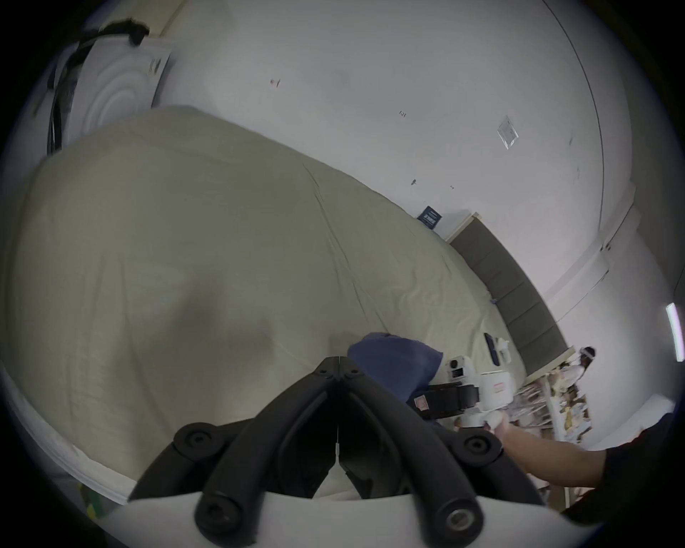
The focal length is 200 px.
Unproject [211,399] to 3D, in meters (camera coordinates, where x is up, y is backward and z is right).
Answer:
(-0.116, -0.139, -0.122)

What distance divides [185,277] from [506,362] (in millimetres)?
1096

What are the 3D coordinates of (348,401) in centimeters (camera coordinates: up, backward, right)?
(-5.5, -7.7, 0.2)

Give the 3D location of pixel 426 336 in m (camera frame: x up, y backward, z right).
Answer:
(-0.138, -0.418, 0.188)

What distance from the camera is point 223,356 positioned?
0.572 feet

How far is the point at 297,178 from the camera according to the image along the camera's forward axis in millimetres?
562

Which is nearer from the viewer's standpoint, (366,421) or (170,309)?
(366,421)

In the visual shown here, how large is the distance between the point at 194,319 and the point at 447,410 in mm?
335

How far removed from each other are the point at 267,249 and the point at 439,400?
343 mm

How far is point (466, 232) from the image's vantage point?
1.330 metres

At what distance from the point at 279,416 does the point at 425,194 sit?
141.7 cm

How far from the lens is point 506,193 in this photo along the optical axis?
1244 millimetres

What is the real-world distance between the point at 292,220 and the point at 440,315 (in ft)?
1.509

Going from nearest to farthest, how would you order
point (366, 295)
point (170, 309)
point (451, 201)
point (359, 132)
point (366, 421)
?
1. point (366, 421)
2. point (170, 309)
3. point (366, 295)
4. point (359, 132)
5. point (451, 201)

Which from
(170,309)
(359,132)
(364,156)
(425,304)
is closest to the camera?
(170,309)

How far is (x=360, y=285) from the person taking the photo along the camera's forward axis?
0.390 m

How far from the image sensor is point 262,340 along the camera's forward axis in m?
0.212

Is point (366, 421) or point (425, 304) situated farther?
point (425, 304)

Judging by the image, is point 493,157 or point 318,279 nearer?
point 318,279

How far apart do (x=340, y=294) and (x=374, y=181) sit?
984mm

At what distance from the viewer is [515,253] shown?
6.009ft

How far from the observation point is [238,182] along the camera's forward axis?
0.376m

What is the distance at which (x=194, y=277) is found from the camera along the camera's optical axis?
20.5cm
